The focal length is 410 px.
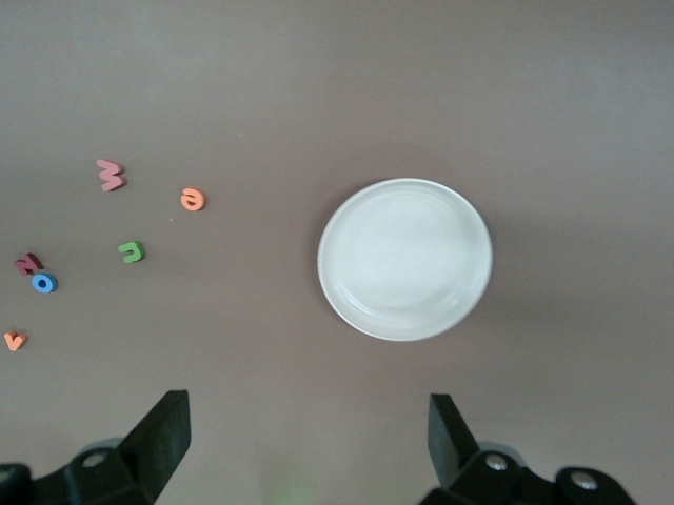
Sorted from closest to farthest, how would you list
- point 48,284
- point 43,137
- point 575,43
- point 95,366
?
point 575,43 < point 43,137 < point 48,284 < point 95,366

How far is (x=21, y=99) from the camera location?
446 mm

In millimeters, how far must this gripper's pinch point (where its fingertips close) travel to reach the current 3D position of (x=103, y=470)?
79

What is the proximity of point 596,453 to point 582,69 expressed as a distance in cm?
51.1

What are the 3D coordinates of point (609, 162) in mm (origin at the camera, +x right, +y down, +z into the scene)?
(302, -103, 453)

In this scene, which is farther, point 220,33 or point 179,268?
point 179,268

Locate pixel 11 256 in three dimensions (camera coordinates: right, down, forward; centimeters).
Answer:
(-40.9, 0.3, 50.2)

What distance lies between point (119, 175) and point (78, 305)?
0.186 metres

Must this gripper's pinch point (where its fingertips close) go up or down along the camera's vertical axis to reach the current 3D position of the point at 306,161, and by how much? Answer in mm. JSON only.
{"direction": "up", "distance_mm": 164}

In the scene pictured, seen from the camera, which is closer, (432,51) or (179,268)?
(432,51)

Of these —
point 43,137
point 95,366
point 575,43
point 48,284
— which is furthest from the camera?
point 95,366

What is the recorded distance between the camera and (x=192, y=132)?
0.452 metres

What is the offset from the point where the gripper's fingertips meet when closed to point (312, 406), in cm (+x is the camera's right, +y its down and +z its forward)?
(-2.7, 15.1, 39.7)

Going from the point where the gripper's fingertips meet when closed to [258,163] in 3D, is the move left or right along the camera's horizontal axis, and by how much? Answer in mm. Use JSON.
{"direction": "left", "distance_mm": 81}

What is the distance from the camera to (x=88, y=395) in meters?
0.563

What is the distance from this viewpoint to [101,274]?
50.7 cm

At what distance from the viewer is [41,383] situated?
558 millimetres

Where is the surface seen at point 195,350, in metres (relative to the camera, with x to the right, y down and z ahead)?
(-0.191, 0.128, 0.538)

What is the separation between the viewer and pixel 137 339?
53.5cm

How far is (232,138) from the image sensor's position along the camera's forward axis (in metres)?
0.454

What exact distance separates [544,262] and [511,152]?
0.141m

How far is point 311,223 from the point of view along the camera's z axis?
1.583 ft

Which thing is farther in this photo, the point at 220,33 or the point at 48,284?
the point at 48,284

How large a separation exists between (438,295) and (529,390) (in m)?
0.194

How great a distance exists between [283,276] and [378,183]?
163 millimetres

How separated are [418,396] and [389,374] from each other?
2.10 inches

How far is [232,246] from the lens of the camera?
0.493 meters
